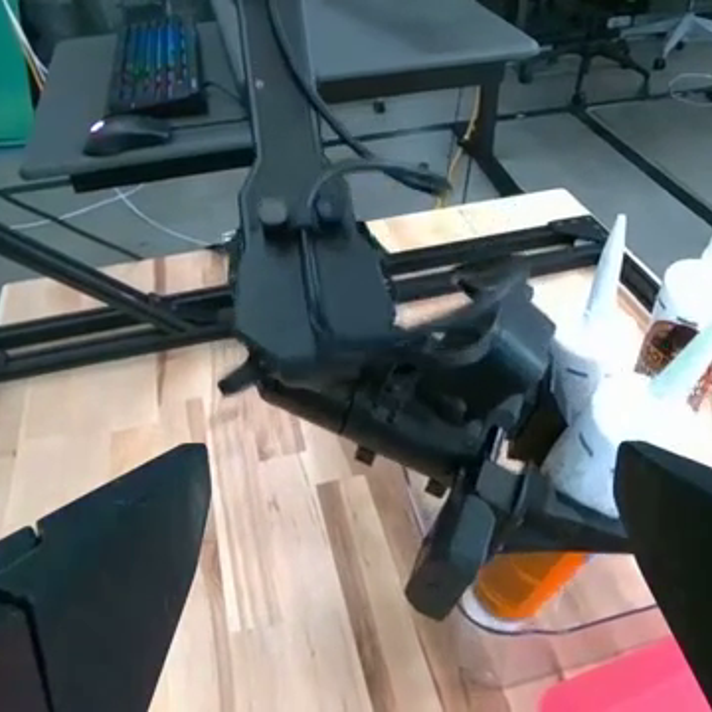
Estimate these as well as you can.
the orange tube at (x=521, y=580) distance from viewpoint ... 0.369 m.
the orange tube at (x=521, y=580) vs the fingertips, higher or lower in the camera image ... Lower.
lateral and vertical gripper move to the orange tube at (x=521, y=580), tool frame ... 0.081 m to the right, then 0.197 m down.
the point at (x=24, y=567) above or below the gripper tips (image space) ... Below.
